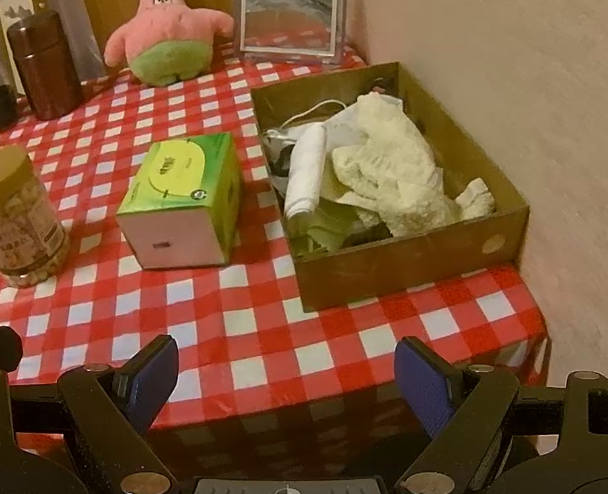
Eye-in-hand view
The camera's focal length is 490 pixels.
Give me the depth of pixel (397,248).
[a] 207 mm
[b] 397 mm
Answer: [b]
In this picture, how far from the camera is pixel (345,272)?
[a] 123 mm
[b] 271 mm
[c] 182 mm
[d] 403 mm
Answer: [d]
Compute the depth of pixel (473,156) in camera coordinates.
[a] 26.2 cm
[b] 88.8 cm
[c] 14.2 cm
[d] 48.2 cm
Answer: [d]
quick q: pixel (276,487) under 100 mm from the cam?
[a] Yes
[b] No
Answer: [a]
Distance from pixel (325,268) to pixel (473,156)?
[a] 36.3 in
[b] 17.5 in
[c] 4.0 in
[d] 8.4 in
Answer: [d]
